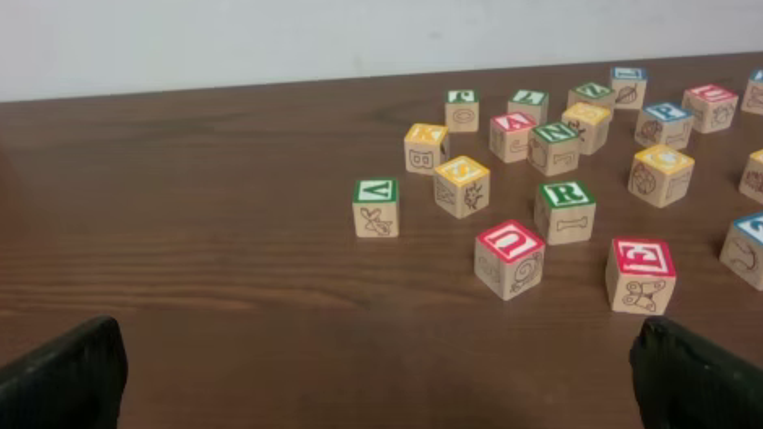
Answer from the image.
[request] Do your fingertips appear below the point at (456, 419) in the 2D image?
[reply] No.
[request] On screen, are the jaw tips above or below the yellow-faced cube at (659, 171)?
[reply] Below.
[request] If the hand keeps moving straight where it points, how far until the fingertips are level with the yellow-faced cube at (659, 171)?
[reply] 25.3 cm.
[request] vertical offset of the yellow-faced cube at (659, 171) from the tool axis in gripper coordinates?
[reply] Down: 9.4 cm.
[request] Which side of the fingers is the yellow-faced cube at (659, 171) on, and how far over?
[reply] Right: 19.7 cm.
